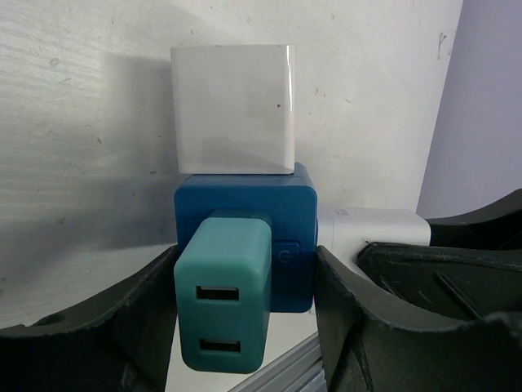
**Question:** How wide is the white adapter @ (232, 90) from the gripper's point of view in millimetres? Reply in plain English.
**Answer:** Maybe 51mm.

